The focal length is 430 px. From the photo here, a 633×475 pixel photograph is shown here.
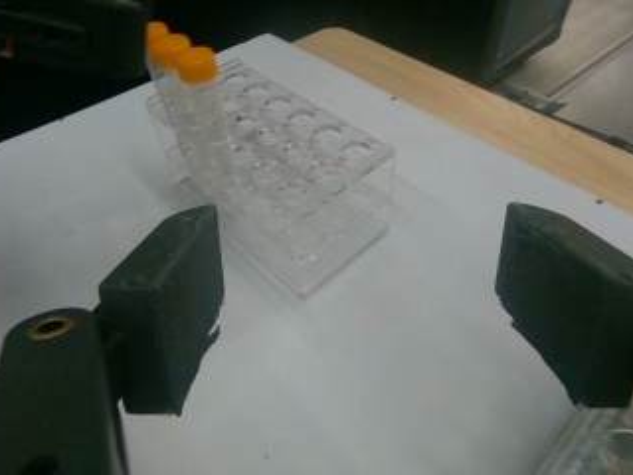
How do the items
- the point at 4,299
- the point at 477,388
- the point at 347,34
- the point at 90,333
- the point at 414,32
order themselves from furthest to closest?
the point at 414,32 → the point at 347,34 → the point at 4,299 → the point at 477,388 → the point at 90,333

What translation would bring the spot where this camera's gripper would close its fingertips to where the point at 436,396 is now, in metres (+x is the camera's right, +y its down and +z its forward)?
(0.051, 0.077, 0.112)

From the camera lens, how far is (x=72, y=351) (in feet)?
0.21

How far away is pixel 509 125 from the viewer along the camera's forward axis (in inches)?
16.01

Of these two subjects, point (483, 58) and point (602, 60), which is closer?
point (483, 58)

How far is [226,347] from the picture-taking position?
249mm

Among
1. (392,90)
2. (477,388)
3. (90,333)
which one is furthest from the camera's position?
(392,90)

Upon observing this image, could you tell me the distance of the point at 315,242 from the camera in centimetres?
25.2

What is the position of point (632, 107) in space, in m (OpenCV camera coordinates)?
(1.191, -0.489, 1.571)

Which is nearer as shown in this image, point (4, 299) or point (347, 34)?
point (4, 299)

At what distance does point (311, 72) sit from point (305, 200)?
0.889ft

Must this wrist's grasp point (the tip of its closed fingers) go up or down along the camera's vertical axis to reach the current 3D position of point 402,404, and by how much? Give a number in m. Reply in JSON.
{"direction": "down", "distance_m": 0.081}

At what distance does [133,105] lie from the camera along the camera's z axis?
16.66 inches

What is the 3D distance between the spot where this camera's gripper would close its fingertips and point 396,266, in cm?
17.3

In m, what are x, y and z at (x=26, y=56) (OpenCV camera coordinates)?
(-0.095, -0.059, 0.143)

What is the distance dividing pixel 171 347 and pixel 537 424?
20.8 cm

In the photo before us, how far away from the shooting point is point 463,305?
0.848 ft

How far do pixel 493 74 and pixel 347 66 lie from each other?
1309mm

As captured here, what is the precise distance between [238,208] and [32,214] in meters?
0.17

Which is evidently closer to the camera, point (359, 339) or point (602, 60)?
point (359, 339)

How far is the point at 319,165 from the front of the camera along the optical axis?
0.798 ft

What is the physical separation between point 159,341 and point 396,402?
0.593ft

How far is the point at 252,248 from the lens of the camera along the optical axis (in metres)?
0.30

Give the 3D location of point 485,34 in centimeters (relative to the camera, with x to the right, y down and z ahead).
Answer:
(53.9, -64.5, 134.3)

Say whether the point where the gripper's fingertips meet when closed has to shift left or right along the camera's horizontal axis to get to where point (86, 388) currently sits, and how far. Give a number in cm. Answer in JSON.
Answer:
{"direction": "left", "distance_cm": 4.2}

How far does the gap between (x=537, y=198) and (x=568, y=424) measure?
0.542 feet

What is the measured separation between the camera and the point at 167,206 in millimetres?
328
